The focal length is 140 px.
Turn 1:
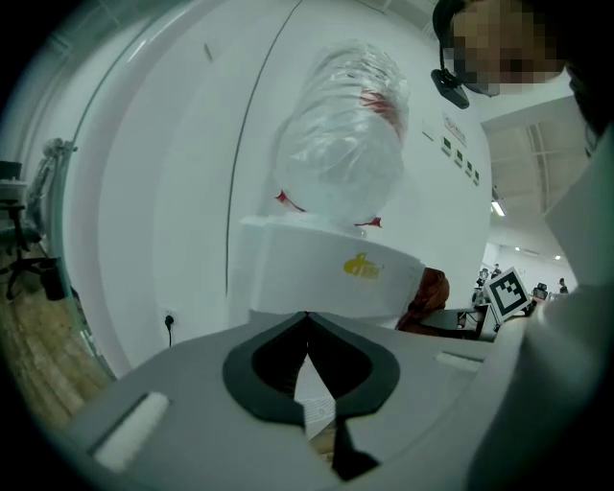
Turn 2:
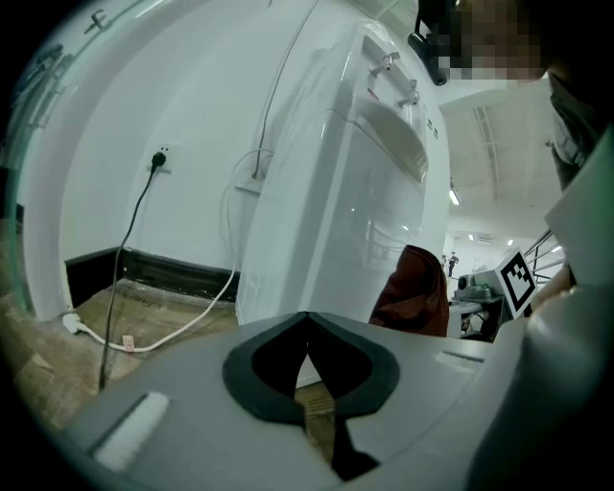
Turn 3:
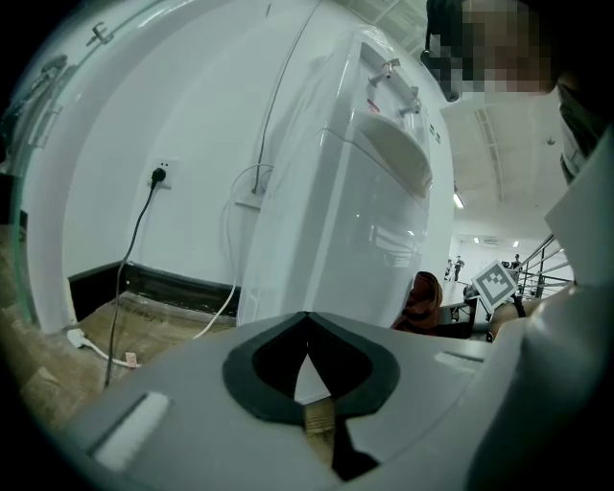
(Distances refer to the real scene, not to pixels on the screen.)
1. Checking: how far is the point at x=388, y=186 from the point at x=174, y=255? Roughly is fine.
It comes to 0.52 m.
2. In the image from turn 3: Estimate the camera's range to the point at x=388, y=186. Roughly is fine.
I'd say 0.18 m.
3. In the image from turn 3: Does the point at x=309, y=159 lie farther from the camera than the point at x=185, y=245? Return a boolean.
False
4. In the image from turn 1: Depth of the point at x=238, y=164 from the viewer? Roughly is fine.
The depth is 0.38 m.
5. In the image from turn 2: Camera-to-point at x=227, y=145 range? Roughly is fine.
Around 0.34 m.
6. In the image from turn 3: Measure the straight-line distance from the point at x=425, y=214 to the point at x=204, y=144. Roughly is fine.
Around 0.59 m, point to point.
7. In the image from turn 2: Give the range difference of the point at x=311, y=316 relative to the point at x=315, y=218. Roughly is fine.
Looks like -0.04 m.
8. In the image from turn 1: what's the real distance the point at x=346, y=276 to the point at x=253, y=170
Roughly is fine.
They're about 0.39 m apart.
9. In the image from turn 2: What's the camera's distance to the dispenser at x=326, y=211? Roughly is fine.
Around 0.14 m.
